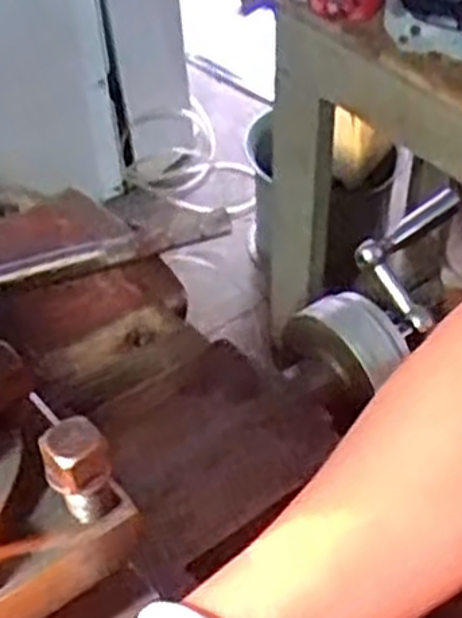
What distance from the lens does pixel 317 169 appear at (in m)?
1.597

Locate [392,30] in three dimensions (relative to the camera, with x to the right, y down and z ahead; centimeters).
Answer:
(22.2, -37.2, 133.4)

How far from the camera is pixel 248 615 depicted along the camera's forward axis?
31.9 centimetres

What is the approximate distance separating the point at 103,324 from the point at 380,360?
20.1 cm

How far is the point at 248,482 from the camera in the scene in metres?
0.538

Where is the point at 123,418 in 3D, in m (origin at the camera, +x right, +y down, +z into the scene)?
(-0.065, 0.067, 0.576)

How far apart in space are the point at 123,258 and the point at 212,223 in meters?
0.070

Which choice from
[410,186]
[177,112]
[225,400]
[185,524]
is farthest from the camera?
[177,112]

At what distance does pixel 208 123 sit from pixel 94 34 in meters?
0.326

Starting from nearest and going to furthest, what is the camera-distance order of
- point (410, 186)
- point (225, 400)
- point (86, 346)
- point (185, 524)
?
1. point (185, 524)
2. point (225, 400)
3. point (86, 346)
4. point (410, 186)

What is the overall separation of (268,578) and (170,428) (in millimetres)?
244

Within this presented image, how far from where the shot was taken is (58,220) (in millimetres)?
725

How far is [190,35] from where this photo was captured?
2691mm

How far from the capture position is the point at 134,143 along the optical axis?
213.6cm

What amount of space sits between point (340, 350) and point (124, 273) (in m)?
0.180

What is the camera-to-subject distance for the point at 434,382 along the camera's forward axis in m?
0.384

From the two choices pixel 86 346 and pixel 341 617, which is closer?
pixel 341 617

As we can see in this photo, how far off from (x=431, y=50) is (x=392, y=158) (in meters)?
0.563

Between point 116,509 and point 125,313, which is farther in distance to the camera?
point 125,313

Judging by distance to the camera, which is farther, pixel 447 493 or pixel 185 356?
pixel 185 356

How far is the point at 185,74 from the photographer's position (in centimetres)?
222.7

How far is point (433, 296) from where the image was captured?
1880 millimetres

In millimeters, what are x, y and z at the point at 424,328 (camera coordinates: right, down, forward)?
(137, 13, 662)
